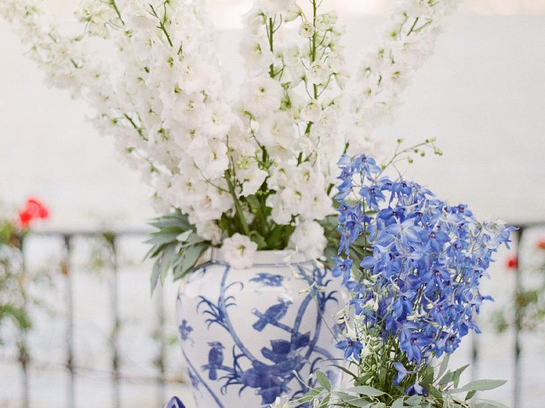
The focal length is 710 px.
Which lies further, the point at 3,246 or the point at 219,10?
the point at 3,246

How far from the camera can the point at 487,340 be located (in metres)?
6.23

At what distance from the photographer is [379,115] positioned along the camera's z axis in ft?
2.98

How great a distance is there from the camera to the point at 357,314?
74 cm

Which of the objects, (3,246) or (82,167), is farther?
(82,167)

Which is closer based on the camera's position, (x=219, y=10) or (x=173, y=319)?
(x=219, y=10)

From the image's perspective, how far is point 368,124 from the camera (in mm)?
911

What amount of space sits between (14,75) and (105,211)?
486 inches

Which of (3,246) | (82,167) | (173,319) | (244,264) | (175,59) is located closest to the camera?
(175,59)

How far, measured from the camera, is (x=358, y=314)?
0.74 metres

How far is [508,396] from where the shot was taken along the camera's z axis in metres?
3.84

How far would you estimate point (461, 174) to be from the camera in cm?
1110

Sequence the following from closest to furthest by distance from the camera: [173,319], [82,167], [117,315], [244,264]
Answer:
[244,264], [117,315], [173,319], [82,167]

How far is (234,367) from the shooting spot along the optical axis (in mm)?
924

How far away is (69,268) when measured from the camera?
2.55 meters

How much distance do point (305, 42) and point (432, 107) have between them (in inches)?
475

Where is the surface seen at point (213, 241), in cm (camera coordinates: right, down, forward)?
(-8, 5, 99)

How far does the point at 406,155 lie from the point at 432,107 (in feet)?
39.4

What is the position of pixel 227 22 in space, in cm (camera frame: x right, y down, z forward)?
(-7, -29, 115)

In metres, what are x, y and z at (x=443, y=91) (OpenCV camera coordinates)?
(3.02, -1.99, 12.58)

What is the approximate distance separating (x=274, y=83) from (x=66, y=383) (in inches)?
165

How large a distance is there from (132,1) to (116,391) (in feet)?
6.29

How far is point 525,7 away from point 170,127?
14.1 metres
